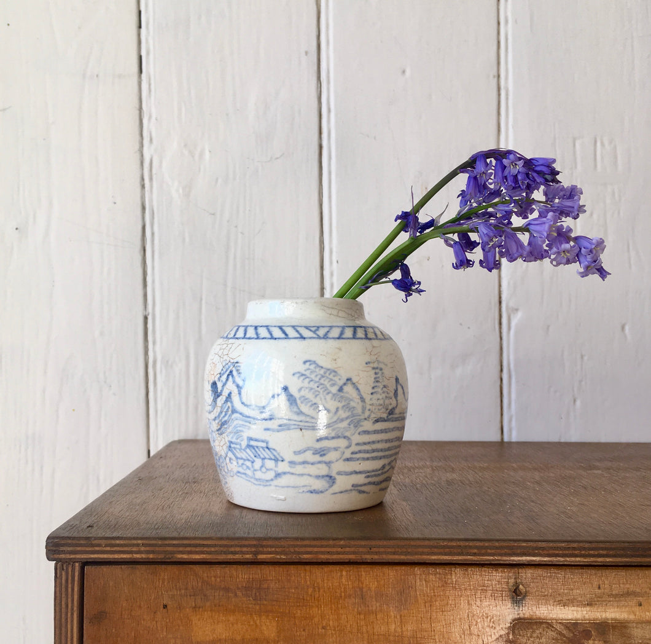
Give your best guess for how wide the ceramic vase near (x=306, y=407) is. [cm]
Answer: 11.6
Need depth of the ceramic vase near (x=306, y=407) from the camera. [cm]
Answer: 55.9
